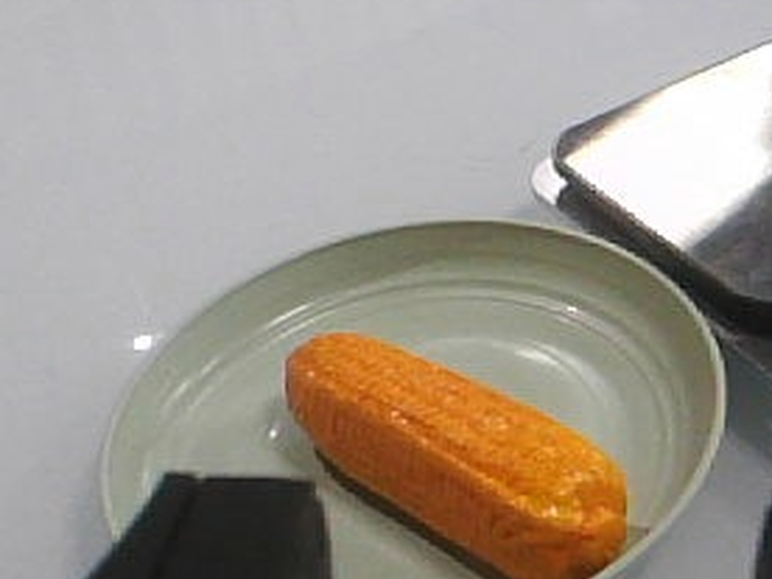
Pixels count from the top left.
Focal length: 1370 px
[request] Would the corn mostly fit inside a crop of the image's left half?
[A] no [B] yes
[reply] A
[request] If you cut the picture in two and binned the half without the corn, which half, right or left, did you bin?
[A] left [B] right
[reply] A
